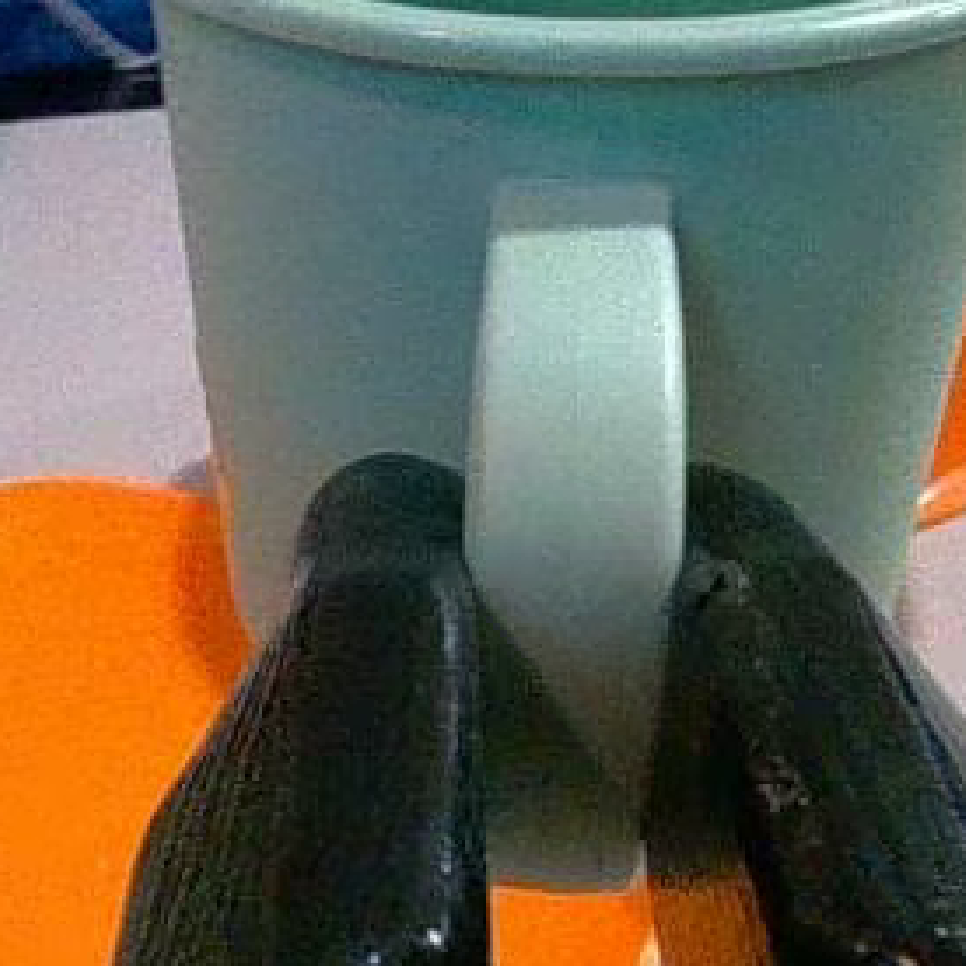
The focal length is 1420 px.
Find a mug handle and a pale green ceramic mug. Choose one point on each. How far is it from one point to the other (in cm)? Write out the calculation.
Mug handle: at (575, 516), depth ≈ 7.9 cm
Pale green ceramic mug: at (589, 106), depth ≈ 9.3 cm
Offset in the image plane ≈ 2.6 cm
Depth offset = 9.3 - 7.9 = 1.4 cm
Straight-line distance = √(offset in the image plane² + depth offset²) = √(2.6² + 1.4²) = 3.0 cm
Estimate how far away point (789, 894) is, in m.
0.06
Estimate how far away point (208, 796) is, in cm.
6.7
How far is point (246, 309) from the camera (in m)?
0.12
